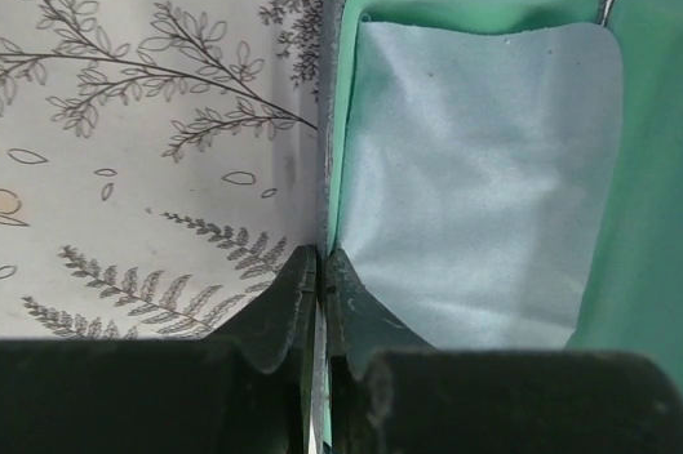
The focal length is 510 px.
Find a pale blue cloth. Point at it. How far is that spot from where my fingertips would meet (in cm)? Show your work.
Where the fingertips would meet: pixel (319, 258), depth ≈ 14.9 cm
Pale blue cloth: pixel (483, 137), depth ≈ 13.4 cm
Forward = object depth - fingertip depth = 13.4 - 14.9 = -1.5 cm
Right of the fingertips ≈ 4.4 cm
Down from the fingertips ≈ -3.4 cm
Total distance = √(forward² + right² + down²) = √((-1.5)² + 4.4² + (-3.4)²) = 5.8 cm
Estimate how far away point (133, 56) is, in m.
0.116
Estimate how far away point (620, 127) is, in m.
0.135
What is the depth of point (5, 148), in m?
0.119
